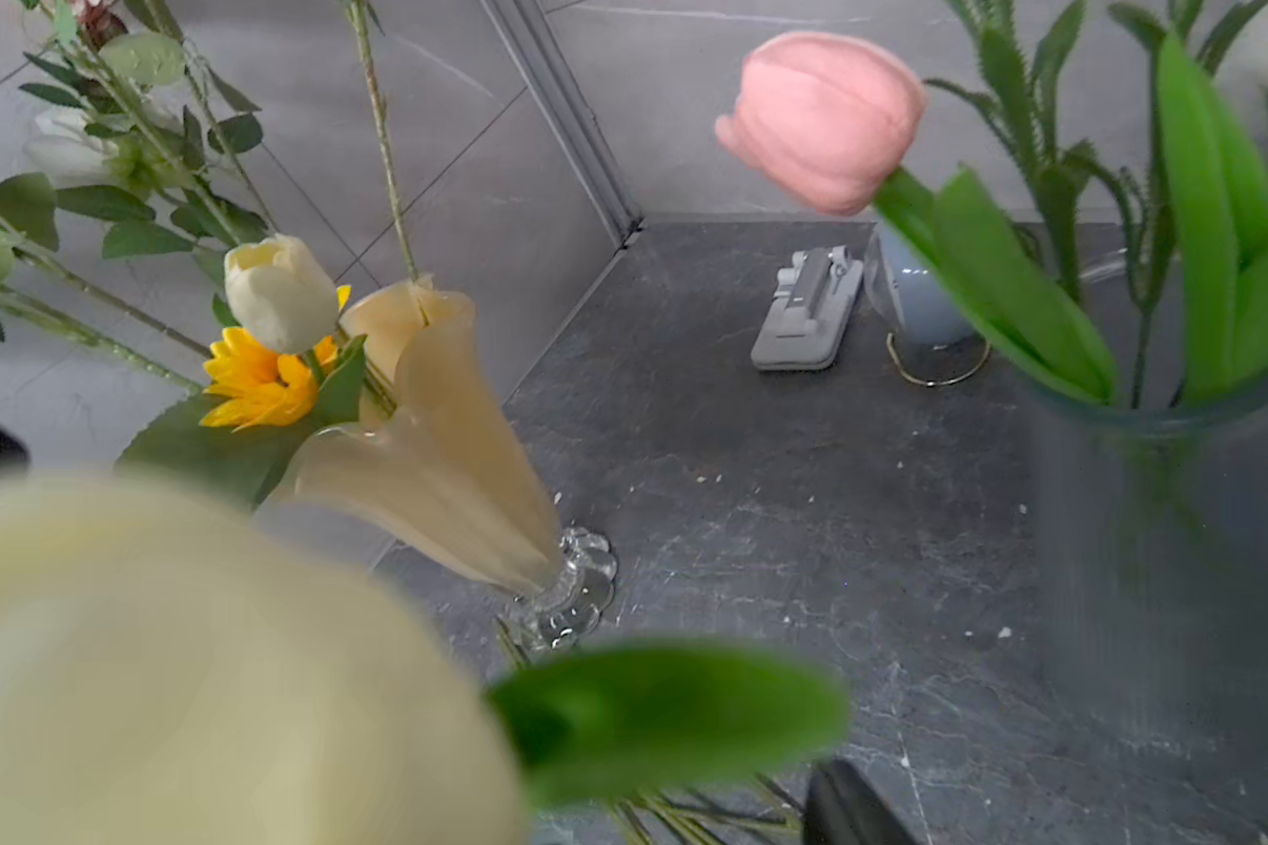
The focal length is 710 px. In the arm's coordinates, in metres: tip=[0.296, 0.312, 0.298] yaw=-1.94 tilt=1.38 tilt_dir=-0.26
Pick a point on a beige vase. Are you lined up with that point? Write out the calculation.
Beige vase: at (433, 474)
Going straight down, the gripper lands at: (615, 787)
Gap right in the image ≈ -0.161 m
Gap up in the image ≈ 0.216 m
Image right, in the arm's axes = (cos(yaw), sin(yaw)) = (cos(-1.94), sin(-1.94)) = (-0.361, -0.933)
Image up, in the arm's axes = (-sin(yaw), cos(yaw)) = (0.933, -0.361)
Move = gap right × image right + gap up × image up = -0.161 × (-0.361, -0.933) + 0.216 × (0.933, -0.361) = (0.260, 0.072) m
Goal = tip + move = (0.296, 0.312) + (0.260, 0.072) = (0.556, 0.384) m
Distance to move = √(0.260² + 0.072²) = 0.270 m
Lined up (within 0.02 m)? 0.270 ≥ 0.02, so no
